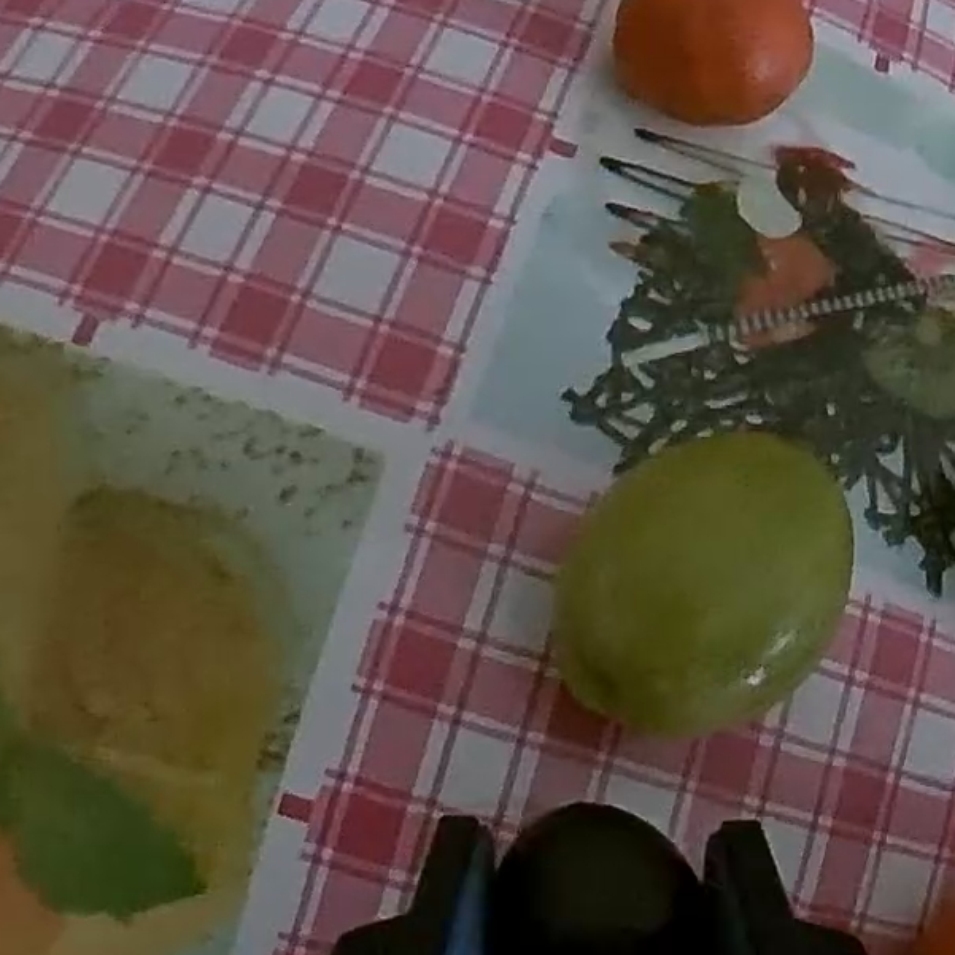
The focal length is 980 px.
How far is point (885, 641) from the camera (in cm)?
16.7
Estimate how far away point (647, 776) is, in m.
0.153
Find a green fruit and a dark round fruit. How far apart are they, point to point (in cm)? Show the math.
Green fruit: pixel (707, 577), depth ≈ 12.5 cm
Dark round fruit: pixel (601, 922), depth ≈ 10.5 cm
Gap in the image plane ≈ 4.1 cm
Depth gap = 12.5 - 10.5 = 2.0 cm
Distance = sqrt(gap in the image plane^2 + depth gap^2) = sqrt(4.1^2 + 2.0^2) = 4.6 cm
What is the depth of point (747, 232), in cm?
17.4
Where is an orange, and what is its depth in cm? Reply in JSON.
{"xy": [715, 38], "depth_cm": 15.1}
